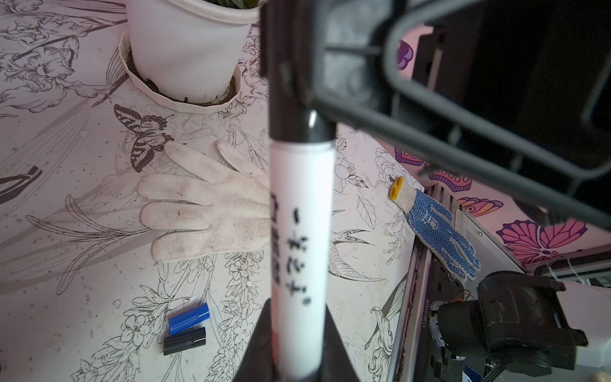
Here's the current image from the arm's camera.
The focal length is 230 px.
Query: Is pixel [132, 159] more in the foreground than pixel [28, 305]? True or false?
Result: false
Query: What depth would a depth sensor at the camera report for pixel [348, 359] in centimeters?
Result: around 7.0 centimeters
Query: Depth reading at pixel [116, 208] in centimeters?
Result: around 23.1 centimeters
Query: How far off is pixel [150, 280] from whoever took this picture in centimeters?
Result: around 22.1 centimeters
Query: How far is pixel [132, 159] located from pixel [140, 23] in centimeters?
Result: around 13.7 centimeters
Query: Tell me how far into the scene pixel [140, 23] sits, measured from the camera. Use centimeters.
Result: around 23.7 centimeters
